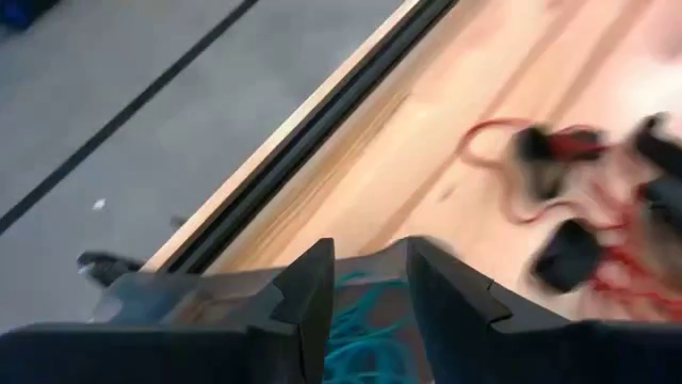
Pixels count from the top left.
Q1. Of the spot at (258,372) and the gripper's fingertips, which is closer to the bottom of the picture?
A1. the spot at (258,372)

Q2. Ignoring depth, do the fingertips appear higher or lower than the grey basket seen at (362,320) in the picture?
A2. higher

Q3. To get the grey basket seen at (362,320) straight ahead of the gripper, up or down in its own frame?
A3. down

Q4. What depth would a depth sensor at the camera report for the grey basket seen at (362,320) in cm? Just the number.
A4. 23.3

